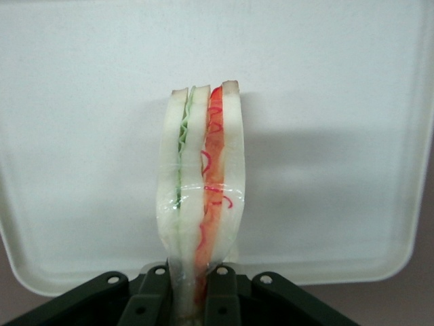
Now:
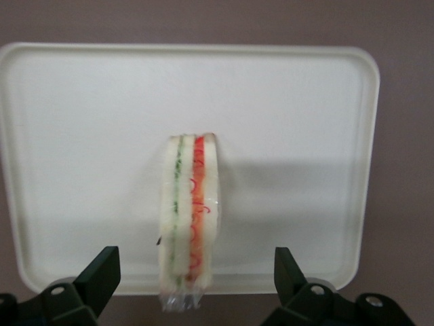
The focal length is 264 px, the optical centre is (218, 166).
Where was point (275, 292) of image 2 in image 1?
[307, 283]
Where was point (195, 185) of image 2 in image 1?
[209, 161]
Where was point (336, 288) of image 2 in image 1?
[381, 276]
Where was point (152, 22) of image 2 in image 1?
out of view
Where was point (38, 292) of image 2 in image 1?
[37, 292]
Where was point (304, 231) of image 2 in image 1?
[344, 210]
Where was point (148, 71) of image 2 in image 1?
[138, 15]
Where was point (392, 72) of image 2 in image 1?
out of view
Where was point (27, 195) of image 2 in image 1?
[8, 183]
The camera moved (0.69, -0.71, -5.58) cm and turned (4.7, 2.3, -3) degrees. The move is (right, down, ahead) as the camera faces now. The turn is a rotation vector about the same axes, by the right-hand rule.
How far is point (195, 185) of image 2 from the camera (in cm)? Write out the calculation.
Match in image 1: (209, 161)
Lens distortion: small
Corrected for the turn = (209, 161) rotated by (-4.7, -2.3, 3) degrees = (198, 182)
Parallax in x = 198 - 195 = 3 px, too small to triangulate
Estimated depth: about 23.6 cm
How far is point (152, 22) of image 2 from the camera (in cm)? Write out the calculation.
Match in image 1: out of view, so can't triangulate
Estimated depth: about 25.5 cm
